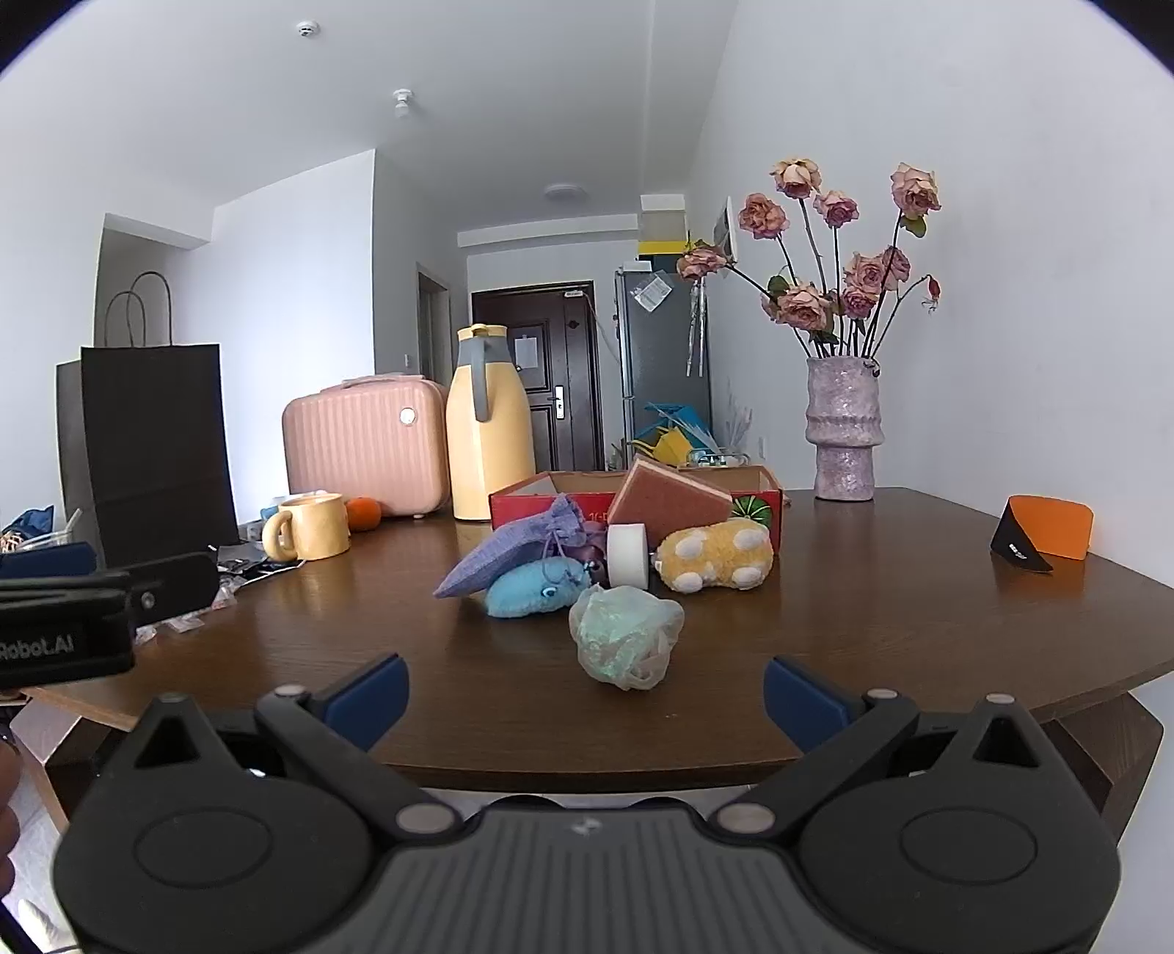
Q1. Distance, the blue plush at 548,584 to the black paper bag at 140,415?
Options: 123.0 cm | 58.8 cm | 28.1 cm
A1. 58.8 cm

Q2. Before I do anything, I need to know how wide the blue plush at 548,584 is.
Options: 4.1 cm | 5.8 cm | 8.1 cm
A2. 4.1 cm

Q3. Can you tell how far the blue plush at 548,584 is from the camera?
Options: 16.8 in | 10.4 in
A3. 16.8 in

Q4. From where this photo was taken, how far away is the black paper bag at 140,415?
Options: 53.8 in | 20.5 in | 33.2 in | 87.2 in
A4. 20.5 in

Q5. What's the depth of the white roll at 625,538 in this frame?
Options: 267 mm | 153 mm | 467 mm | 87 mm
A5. 467 mm

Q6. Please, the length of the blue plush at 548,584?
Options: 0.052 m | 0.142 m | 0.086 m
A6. 0.086 m

